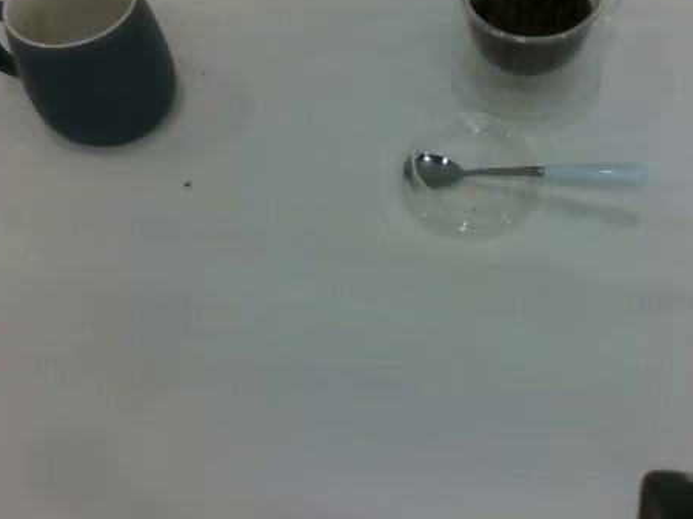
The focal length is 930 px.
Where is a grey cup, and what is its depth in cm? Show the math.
Location: (90, 65)
Opposite edges: (26, 91), (155, 19)
Apparent span = √((155 - 26)² + (91 - 19)²) = 148 px
Physical span ≈ 9.0 cm
Distance from the camera = focal length · physical span / apparent span = 930 · 9.0 / 148 = 56.6 cm
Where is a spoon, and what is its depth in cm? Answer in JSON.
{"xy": [525, 173], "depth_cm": 58.2}
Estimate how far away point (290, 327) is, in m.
0.532
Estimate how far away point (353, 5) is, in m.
0.667
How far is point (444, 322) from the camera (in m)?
0.530
